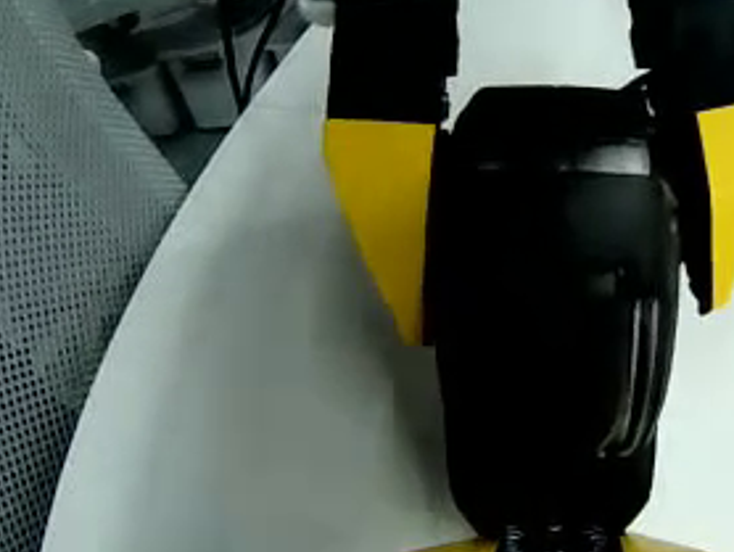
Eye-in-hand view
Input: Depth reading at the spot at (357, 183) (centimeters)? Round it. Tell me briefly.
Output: The depth is 10cm.
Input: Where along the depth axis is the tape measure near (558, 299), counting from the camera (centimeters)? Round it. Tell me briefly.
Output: The tape measure near (558, 299) sits about 9cm away.
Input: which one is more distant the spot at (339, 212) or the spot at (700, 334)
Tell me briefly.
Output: The more distant is the spot at (339, 212).
